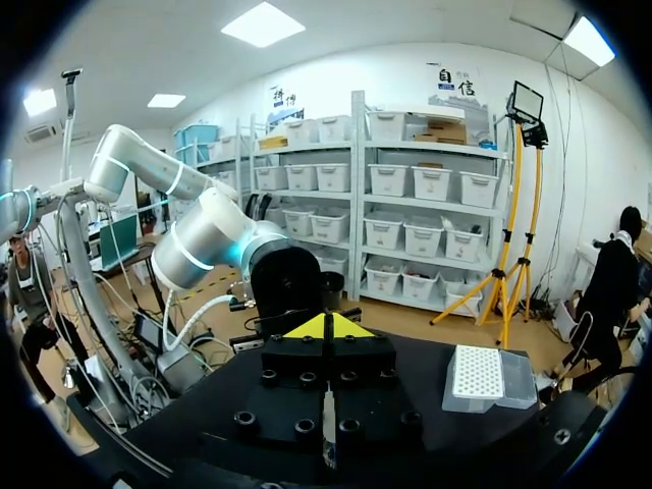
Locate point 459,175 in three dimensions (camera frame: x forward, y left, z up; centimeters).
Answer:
(126.4, -90.7, 43.6)

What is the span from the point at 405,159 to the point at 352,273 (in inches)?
44.91

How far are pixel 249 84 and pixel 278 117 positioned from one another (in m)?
0.970

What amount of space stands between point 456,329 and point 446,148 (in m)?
1.394

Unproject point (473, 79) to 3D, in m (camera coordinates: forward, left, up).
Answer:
(1.270, -1.355, 1.499)

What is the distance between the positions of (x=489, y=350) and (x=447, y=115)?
1535 mm

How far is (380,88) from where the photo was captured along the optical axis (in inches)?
68.09

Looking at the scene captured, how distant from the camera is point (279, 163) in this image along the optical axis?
2.432 m

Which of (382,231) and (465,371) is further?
(382,231)

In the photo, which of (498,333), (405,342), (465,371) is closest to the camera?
(465,371)

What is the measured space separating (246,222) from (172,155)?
5.691m

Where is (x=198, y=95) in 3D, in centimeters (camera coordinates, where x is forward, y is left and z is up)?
(253.7, 225.5, 243.4)

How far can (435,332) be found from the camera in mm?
1432

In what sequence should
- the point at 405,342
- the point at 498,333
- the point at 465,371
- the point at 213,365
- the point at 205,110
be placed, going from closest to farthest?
1. the point at 465,371
2. the point at 405,342
3. the point at 213,365
4. the point at 498,333
5. the point at 205,110

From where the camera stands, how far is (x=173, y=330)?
3.711 feet

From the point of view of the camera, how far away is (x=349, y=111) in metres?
1.948

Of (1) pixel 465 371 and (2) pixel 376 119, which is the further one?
(2) pixel 376 119

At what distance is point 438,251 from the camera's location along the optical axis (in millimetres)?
1552

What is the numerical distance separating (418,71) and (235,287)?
2.896 m

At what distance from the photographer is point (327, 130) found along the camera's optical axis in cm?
164.6

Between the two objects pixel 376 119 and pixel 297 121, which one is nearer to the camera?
pixel 376 119

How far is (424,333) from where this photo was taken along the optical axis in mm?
1442

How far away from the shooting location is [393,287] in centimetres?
170.6
